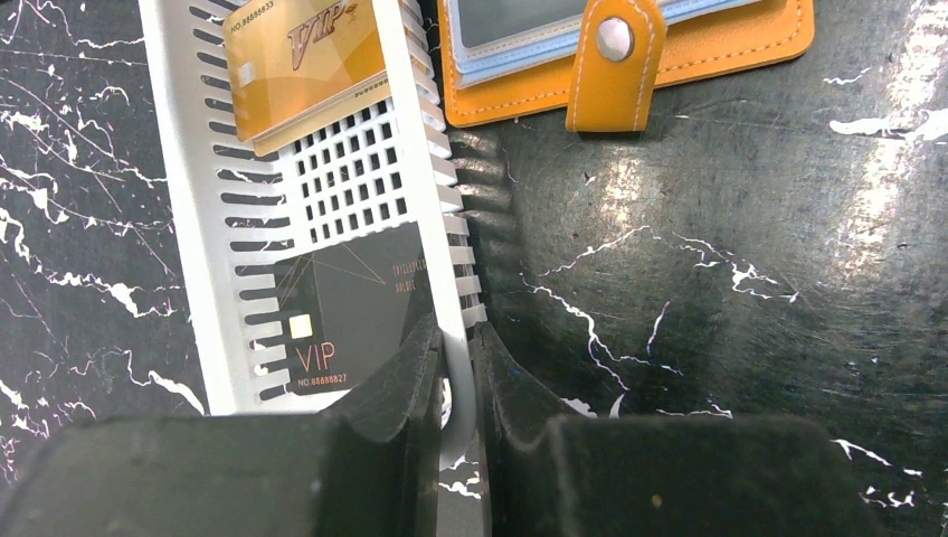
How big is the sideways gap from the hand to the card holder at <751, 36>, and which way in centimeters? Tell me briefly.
From here, 7.6 centimetres to the right.
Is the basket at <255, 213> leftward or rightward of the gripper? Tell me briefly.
left
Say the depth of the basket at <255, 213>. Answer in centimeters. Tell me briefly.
It's about 19.7 centimetres away.
